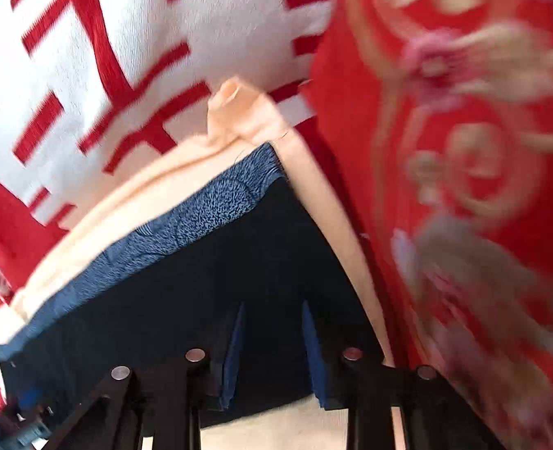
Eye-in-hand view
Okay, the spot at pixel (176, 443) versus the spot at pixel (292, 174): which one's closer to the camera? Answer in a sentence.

Looking at the spot at pixel (176, 443) and the spot at pixel (292, 174), the camera sits closer to the spot at pixel (176, 443).

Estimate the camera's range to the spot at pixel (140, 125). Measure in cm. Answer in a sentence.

From the lens, the spot at pixel (140, 125) is about 14.7 cm away.

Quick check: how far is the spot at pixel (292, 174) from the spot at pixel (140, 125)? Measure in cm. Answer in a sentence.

A string stretched from the spot at pixel (292, 174) to the spot at pixel (140, 125) would measure 11.3 cm.

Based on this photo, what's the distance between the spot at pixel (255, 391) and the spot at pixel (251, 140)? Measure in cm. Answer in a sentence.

A string stretched from the spot at pixel (255, 391) to the spot at pixel (251, 140) would measure 17.4 cm.

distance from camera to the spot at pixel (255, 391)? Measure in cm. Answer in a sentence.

The spot at pixel (255, 391) has a depth from the camera of 12.4 cm.

